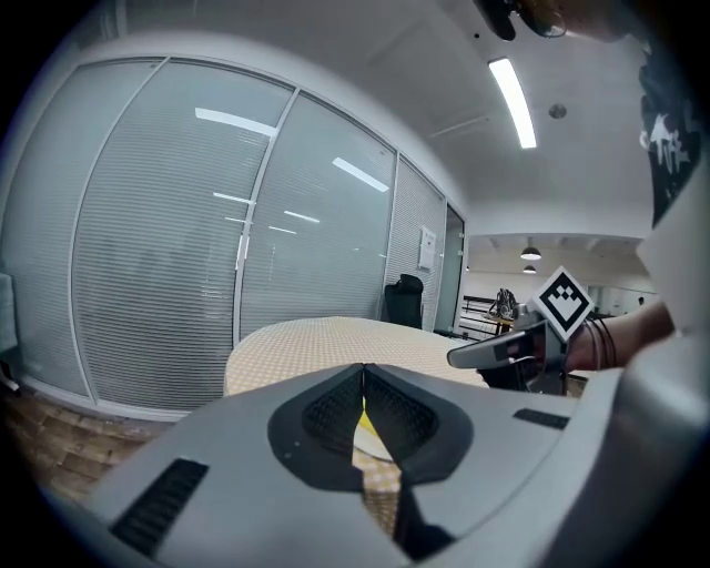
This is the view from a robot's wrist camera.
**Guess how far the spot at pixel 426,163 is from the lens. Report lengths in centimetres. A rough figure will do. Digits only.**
175

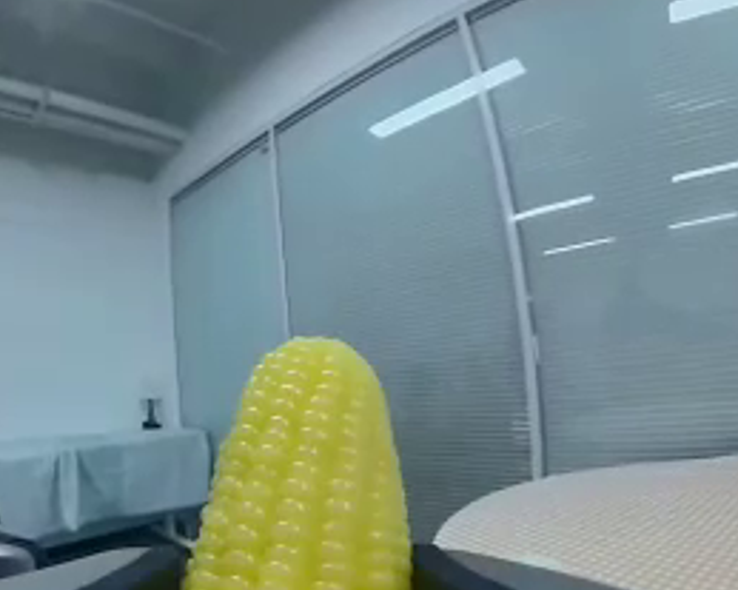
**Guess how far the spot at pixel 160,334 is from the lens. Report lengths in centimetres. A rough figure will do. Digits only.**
261

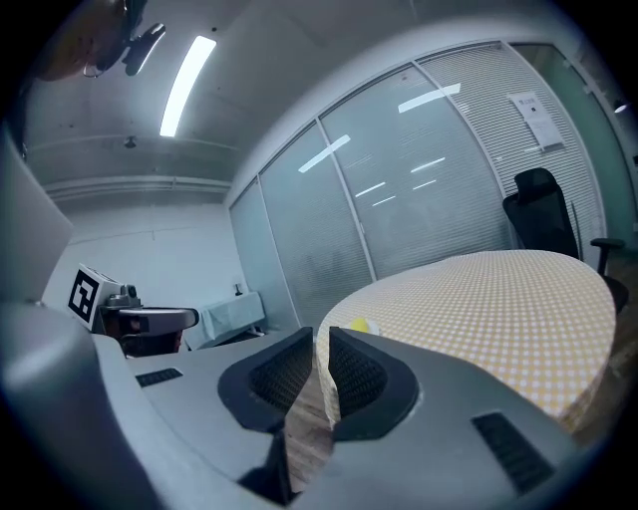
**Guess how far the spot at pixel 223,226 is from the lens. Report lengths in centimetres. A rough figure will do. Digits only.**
243

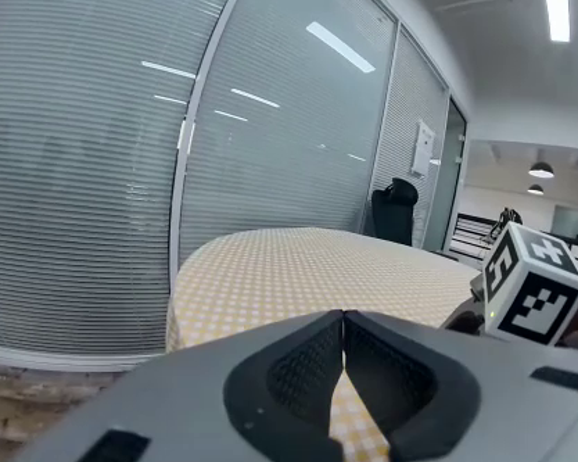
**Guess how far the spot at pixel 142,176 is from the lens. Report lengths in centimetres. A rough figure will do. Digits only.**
70

